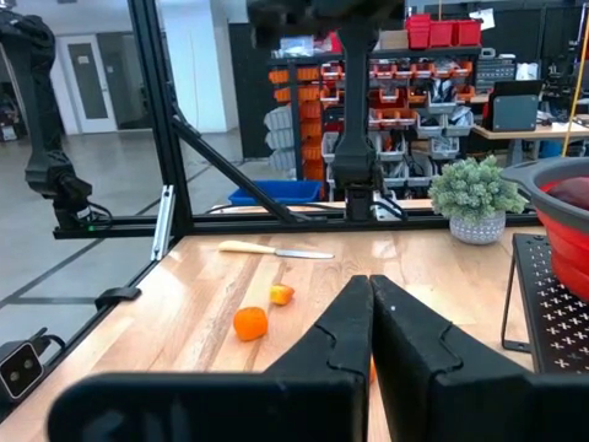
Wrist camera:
**Camera distance of the spot at (124, 265)?**
about 2.74 metres

**Distance of the spot at (200, 32) from the lens?**
about 4.94 metres

**Please give distance of the spot at (200, 32) from the spot at (303, 49).**
about 2.94 metres

**I want the depth gap: how far behind the spot at (491, 192) is the spot at (520, 143)?**
about 1.74 metres

**In terms of distance to the camera, which is greater: the spot at (303, 49) or the spot at (103, 113)?**
the spot at (103, 113)

**How far does the spot at (531, 33) lie from the point of view of this shot?**
about 4.09 metres

